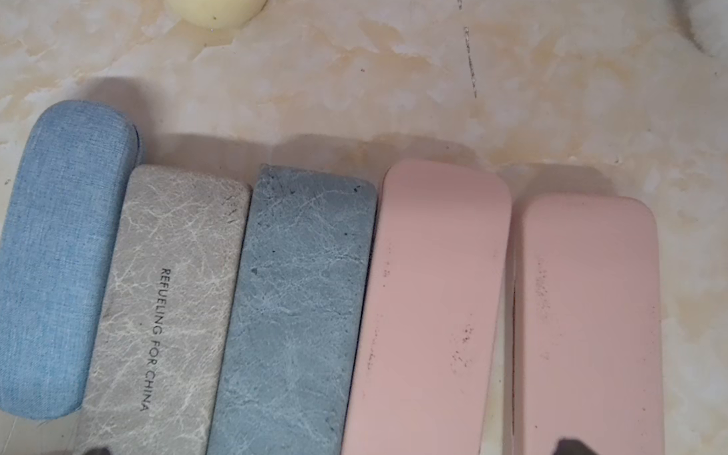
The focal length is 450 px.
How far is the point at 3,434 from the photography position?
247mm

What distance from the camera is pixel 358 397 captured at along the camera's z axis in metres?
0.231

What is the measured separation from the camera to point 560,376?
0.788 ft

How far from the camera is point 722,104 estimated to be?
294 millimetres

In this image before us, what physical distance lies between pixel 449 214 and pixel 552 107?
10.2 cm

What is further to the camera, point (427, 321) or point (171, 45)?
point (171, 45)

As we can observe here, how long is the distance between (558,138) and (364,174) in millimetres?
121

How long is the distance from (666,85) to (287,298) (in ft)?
0.855

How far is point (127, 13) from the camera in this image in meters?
0.287

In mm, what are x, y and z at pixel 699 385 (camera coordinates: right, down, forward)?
(187, 83, 270)

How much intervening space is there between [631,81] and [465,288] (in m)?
0.167

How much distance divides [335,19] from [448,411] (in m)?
0.230

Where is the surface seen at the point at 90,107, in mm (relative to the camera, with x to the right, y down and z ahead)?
(-155, -63, 242)

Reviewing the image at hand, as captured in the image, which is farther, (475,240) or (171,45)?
(171,45)

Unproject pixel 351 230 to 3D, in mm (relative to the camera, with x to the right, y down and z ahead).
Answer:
(-8, 1, 240)

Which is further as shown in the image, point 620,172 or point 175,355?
point 620,172

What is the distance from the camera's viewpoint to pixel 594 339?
244mm

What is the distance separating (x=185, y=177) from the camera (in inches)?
9.39

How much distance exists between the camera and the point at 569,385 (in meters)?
0.240

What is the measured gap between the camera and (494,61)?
293 millimetres

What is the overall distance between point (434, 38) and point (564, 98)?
0.088 metres
